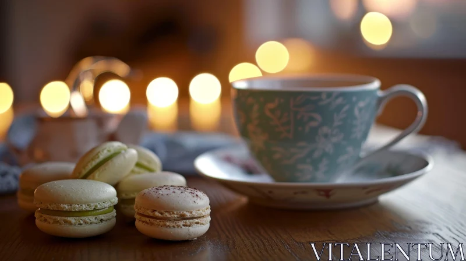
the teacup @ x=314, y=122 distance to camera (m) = 0.494
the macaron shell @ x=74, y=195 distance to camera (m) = 0.419
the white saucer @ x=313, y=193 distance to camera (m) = 0.467
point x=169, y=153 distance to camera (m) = 0.636
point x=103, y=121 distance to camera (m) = 0.570
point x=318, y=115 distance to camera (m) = 0.492
